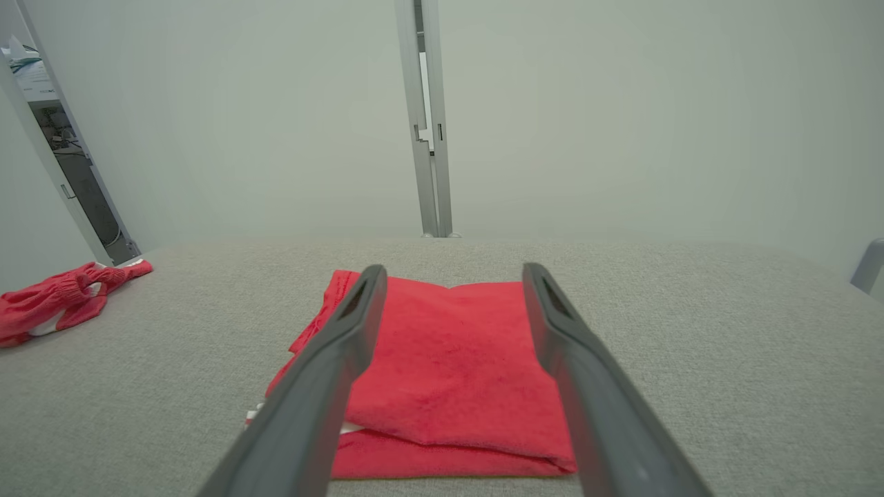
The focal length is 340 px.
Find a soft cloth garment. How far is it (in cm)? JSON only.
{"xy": [65, 308], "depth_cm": 38.7}
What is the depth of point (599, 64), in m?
0.640
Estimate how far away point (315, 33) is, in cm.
71.5
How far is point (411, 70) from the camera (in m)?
0.713
